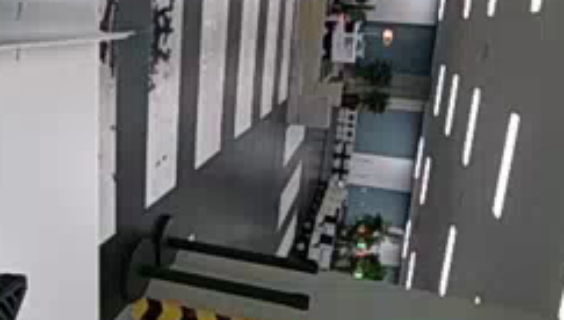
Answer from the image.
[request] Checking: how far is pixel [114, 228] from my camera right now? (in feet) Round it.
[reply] Around 7 feet
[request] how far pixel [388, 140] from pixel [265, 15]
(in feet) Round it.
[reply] Around 34 feet
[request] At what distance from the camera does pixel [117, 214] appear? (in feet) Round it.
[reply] Around 7 feet
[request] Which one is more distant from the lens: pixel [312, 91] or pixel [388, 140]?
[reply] Pixel [388, 140]
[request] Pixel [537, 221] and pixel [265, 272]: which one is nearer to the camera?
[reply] Pixel [265, 272]
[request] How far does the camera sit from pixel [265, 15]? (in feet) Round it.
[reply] Around 15 feet
